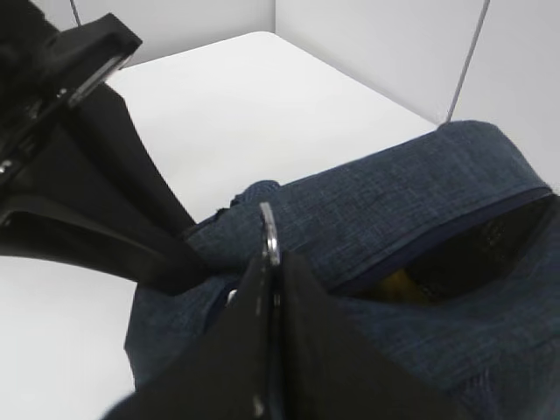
Which is the more distant of the surface at x=214, y=183 and the surface at x=32, y=178?
The surface at x=214, y=183.
Check whether the distance from the camera to the surface at x=241, y=172 exceeds 40 inches.
No.
How far is it from the surface at x=214, y=183 over to the surface at x=505, y=48? Round it.
15 inches.
The surface at x=354, y=133 is how far from the camera? Round it.
24 inches.
Distance, the surface at x=400, y=32 to the surface at x=354, y=133? Round it.
7 inches.
Is the camera more than 40 inches away from the surface at x=400, y=32?
No.
